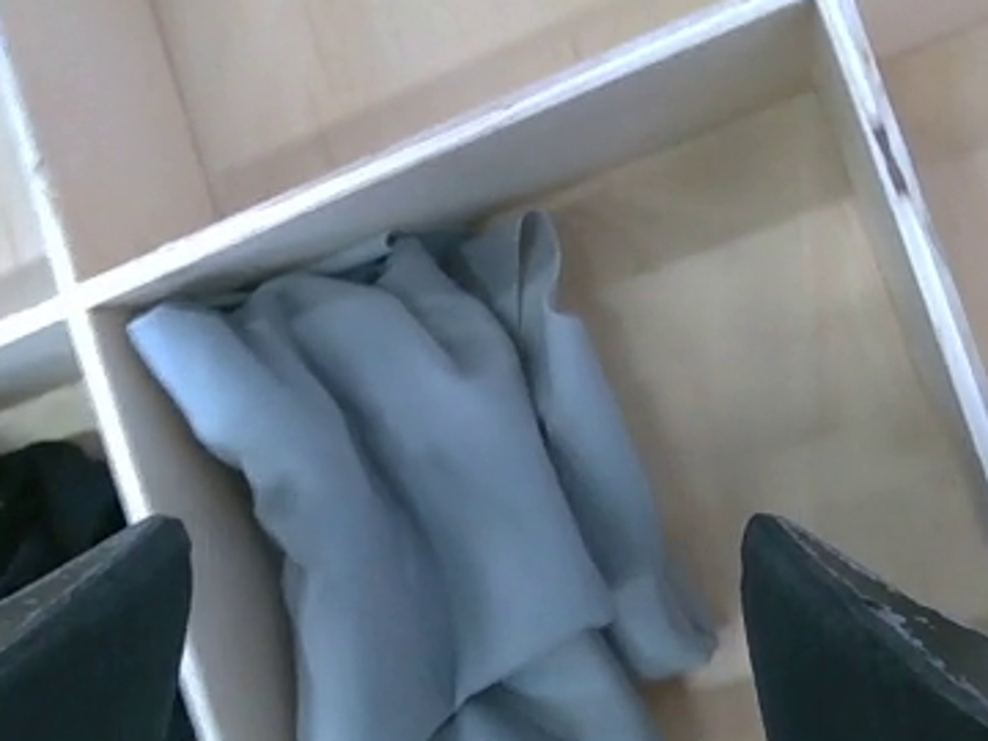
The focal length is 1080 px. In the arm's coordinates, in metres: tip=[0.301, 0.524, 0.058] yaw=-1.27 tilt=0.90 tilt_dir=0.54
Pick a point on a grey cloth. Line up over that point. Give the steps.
Grey cloth: pixel (415, 413)
Going straight down, the gripper lands at: (479, 534)
Error right in the image: about -0.009 m
Error up in the image: about 0.018 m
Image right, in the arm's axes = (cos(yaw), sin(yaw)) = (cos(-1.27), sin(-1.27)) = (0.296, -0.955)
Image up, in the arm's axes = (-sin(yaw), cos(yaw)) = (0.955, 0.296)
Move = error right * image right + error up * image up = -0.009 * (0.296, -0.955) + 0.018 * (0.955, 0.296) = (0.015, 0.014) m
New position = tip + move = (0.301, 0.524) + (0.015, 0.014) = (0.316, 0.538) m
Distance to move = sqrt(0.015^2 + 0.014^2) = 0.021 m
Already lined up (within 0.02 m)? 0.021 >= 0.02, so no
